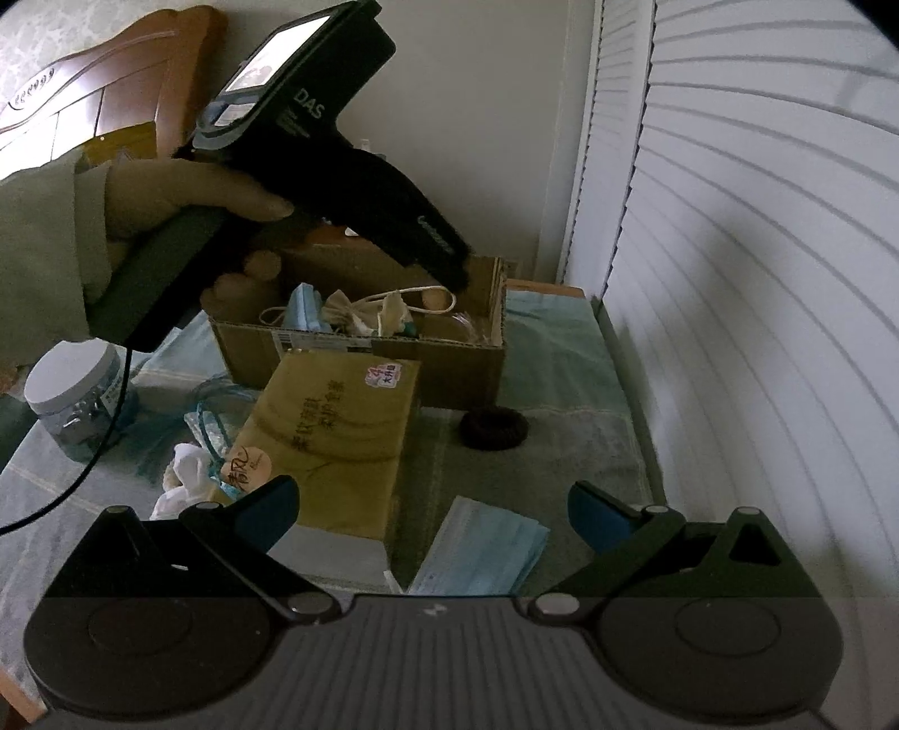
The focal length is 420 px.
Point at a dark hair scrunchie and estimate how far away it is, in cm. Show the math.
Pixel: (495, 429)
Opposite edges: (458, 428), (529, 428)
Apparent size = 529 − 458 = 71 px
Real size ≈ 4.9 cm
Depth = focal length × real size / apparent size = 420 × 4.9 / 71 = 29.0 cm
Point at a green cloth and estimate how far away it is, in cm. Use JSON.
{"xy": [562, 449], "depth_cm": 28.1}
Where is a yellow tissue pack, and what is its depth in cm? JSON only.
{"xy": [336, 432], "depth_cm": 21.7}
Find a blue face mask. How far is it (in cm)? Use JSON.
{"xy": [482, 551], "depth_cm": 20.5}
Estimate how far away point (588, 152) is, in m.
0.72
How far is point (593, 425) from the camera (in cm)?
29.8
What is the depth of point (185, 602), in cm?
5.0
